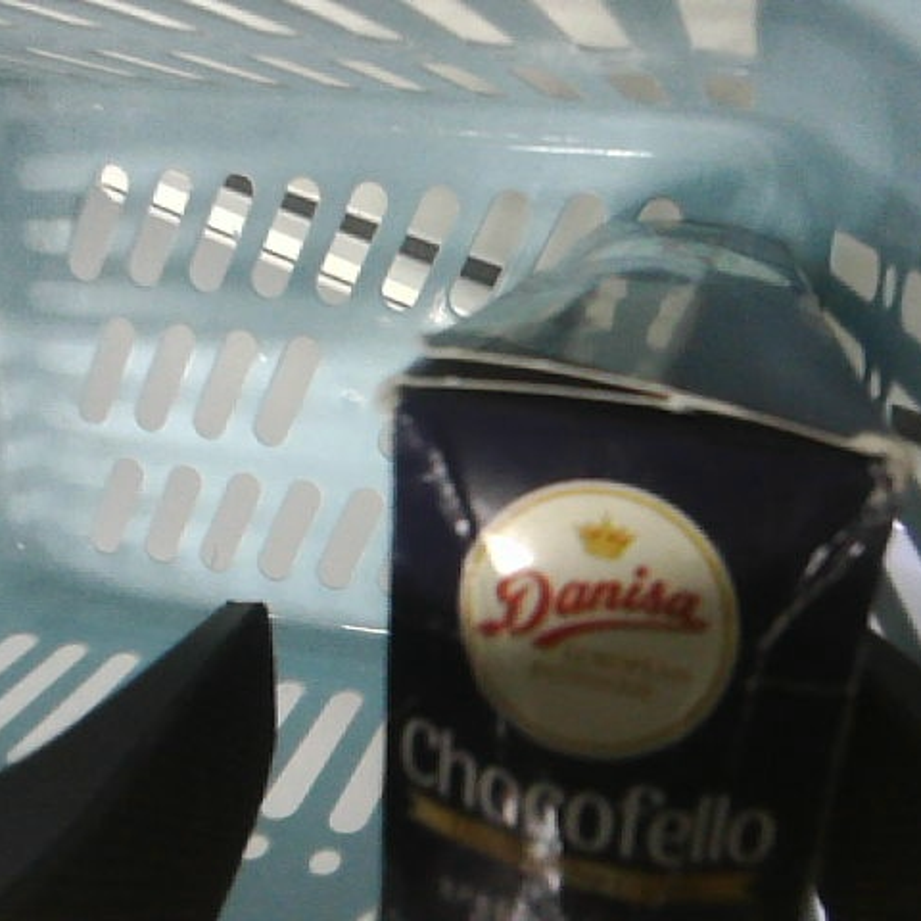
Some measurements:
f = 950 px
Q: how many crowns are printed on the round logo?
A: Just one
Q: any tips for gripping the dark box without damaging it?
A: Squeeze it gently from the sides, since it already looks creased and could crush.
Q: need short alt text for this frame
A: Danisa Chocofello box in a light blue slotted basket
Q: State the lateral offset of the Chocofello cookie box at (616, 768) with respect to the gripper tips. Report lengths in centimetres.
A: 0.8 centimeters to the right
